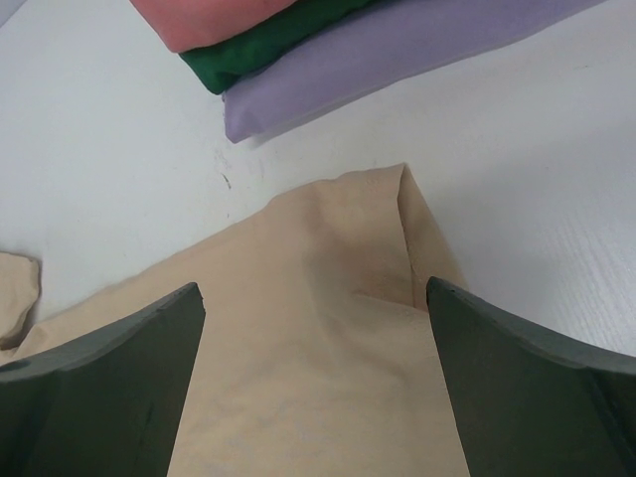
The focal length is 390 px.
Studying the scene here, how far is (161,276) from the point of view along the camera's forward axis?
295mm

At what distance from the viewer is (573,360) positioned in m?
0.07

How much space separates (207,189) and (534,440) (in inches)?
9.84

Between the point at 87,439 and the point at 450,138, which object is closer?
the point at 87,439

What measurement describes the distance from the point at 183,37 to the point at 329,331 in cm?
17.9

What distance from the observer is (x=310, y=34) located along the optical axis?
8.11 inches

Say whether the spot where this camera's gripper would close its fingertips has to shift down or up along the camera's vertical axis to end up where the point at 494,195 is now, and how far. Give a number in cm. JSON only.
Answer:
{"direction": "up", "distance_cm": 4.2}

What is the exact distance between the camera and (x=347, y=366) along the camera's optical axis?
0.22 metres

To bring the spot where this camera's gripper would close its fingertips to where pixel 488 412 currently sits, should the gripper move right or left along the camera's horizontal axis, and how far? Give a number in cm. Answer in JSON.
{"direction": "right", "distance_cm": 4.5}

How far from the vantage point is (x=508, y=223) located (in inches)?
7.55

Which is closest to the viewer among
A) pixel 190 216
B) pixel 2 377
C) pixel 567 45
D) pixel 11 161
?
pixel 2 377

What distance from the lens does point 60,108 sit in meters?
0.37

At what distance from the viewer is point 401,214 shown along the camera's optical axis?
0.21 metres

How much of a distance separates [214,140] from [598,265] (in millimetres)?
244

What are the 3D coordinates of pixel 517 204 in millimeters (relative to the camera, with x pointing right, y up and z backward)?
(98, 20, -190)

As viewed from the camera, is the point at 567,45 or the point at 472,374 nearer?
the point at 472,374

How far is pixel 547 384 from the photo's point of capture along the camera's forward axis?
7.3 centimetres

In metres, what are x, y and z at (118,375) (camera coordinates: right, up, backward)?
(-0.045, -0.030, -0.086)

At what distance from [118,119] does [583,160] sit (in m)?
0.34

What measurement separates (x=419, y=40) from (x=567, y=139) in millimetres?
87

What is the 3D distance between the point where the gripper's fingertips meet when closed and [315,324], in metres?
0.09

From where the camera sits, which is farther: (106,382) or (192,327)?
(192,327)

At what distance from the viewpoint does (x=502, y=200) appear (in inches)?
7.62

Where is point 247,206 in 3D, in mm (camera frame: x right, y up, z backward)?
(-48, 25, -263)

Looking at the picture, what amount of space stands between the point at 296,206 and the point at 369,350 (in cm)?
9.7

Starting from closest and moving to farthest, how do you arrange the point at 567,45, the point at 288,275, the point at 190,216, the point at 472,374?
the point at 472,374 < the point at 567,45 < the point at 288,275 < the point at 190,216

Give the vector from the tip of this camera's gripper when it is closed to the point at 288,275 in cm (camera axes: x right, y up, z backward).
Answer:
(-1.8, -0.3, -9.5)
